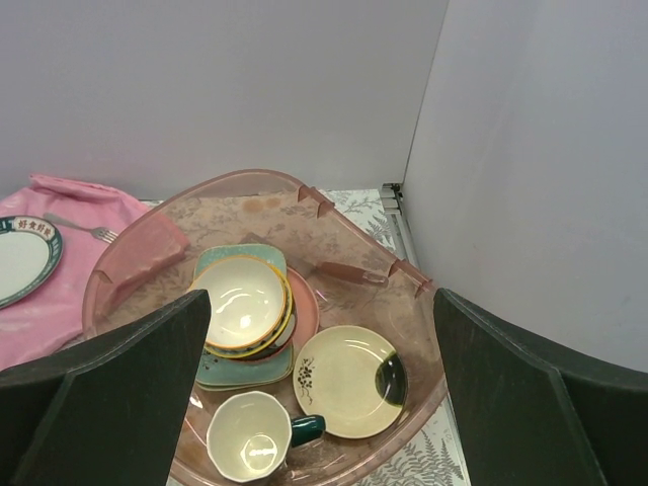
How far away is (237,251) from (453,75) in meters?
0.409

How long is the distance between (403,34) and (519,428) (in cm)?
63.2

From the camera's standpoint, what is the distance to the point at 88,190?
723 millimetres

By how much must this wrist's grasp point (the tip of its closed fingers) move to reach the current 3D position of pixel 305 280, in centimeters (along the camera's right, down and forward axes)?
(-2.9, 3.4, 48.9)

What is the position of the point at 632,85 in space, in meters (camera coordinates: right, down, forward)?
(0.223, -0.117, 0.285)

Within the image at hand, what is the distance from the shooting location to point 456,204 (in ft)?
1.889

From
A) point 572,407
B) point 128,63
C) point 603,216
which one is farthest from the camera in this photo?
point 128,63

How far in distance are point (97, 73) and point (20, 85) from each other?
0.120m

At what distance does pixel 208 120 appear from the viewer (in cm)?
67.3

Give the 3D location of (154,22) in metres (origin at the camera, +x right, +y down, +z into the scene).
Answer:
(-0.239, -0.316, 0.554)

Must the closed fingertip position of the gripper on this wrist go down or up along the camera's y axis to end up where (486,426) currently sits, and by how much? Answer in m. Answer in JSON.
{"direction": "down", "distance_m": 0.026}

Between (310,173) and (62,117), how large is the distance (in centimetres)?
42.9

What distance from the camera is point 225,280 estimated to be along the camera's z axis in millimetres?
469

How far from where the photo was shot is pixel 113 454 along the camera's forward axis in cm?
8.2

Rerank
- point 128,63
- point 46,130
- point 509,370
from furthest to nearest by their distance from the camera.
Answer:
point 46,130, point 128,63, point 509,370

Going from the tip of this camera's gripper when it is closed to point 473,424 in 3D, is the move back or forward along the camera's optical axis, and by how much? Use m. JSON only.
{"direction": "back", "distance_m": 0.041}

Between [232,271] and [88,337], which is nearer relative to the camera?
[88,337]

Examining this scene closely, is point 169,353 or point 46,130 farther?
point 46,130

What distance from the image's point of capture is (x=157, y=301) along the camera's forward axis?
61.6 centimetres

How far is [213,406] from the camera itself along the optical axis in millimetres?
518

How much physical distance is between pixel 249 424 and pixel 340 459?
5.45 inches

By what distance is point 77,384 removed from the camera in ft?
0.230

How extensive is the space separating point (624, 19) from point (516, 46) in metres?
0.132

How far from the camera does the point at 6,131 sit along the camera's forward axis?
651mm

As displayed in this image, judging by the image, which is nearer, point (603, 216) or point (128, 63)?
point (603, 216)

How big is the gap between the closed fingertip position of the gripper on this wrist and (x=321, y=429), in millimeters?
315

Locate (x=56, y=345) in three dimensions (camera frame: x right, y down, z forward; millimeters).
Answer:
(-376, 138, 552)
